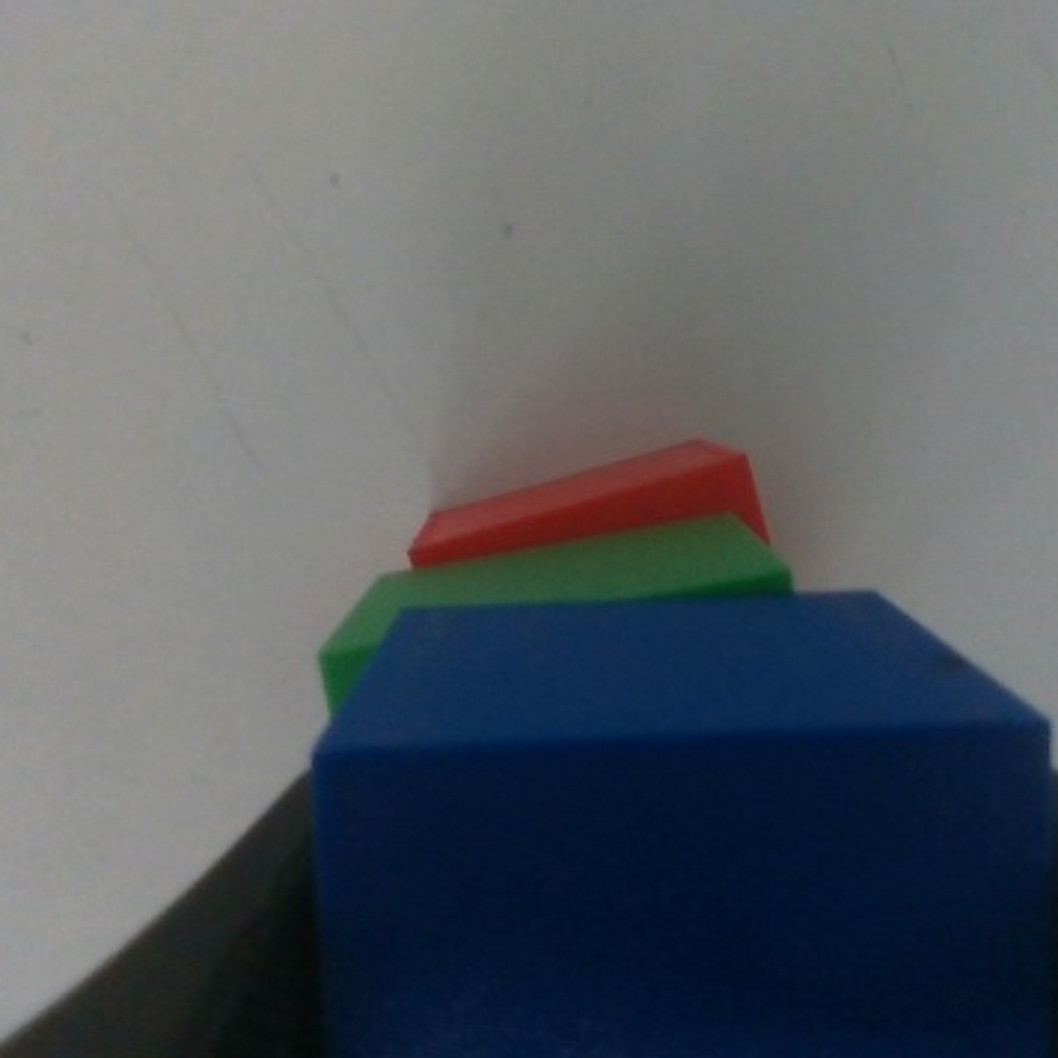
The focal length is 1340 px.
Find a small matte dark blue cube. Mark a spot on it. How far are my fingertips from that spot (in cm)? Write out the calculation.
Where the fingertips would meet: pixel (670, 874), depth ≈ 11.9 cm
Small matte dark blue cube: pixel (685, 821), depth ≈ 9.4 cm
Ahead = object depth − fingertip depth = 9.4 − 11.9 = -2.5 cm
Right of the fingertips ≈ 0.0 cm
Down from the fingertips ≈ -1.0 cm
Straight-line distance = √(ahead² + right² + down²) = √((-2.5)² + 0.0² + (-1.0)²) = 2.7 cm
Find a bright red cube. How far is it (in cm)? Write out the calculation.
Position in the image: (583, 506)
Edges: (429, 514), (754, 488)
Span in pixels = √((754 − 429)² + (514 − 488)²) = 326 px
Real span ≈ 5.5 cm
Depth = focal length × real span ÷ span in pixels = 1340 × 5.5 ÷ 326 = 22.6 cm
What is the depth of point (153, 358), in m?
0.22
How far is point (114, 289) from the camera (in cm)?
22.2
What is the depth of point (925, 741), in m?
0.10
